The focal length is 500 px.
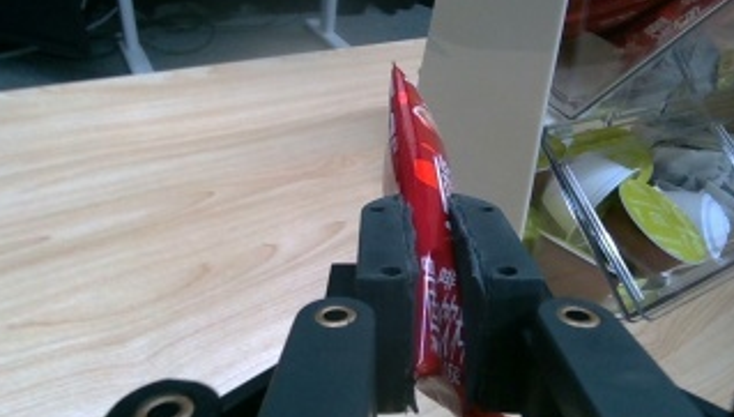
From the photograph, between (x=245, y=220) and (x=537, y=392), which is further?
(x=245, y=220)

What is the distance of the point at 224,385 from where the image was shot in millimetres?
243

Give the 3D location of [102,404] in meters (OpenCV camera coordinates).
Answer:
(-0.121, 0.089, 0.229)

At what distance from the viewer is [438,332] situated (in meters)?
0.087

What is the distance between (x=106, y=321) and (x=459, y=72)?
22.3 centimetres

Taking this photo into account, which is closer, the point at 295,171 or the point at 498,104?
the point at 498,104

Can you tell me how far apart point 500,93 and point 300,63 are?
1.004 feet

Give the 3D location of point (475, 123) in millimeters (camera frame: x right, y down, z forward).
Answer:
(56, -44, 255)

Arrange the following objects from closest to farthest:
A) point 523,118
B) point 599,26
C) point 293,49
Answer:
1. point 599,26
2. point 523,118
3. point 293,49

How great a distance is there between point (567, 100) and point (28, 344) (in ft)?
0.910

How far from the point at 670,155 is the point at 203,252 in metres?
0.301

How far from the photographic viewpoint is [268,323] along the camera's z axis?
27.3 centimetres

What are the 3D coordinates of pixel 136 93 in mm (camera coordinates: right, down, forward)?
(-191, -95, 417)

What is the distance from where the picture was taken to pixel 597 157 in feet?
0.891

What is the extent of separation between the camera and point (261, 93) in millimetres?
445

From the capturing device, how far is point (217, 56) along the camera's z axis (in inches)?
71.55

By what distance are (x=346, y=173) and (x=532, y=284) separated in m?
0.307

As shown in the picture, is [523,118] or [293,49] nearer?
[523,118]

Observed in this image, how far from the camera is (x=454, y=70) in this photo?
0.261m

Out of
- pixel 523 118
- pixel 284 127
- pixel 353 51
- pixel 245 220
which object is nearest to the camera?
pixel 523 118

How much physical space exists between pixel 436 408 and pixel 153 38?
1.929 m

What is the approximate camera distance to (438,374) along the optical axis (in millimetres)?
85

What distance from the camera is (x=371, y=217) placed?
98 millimetres
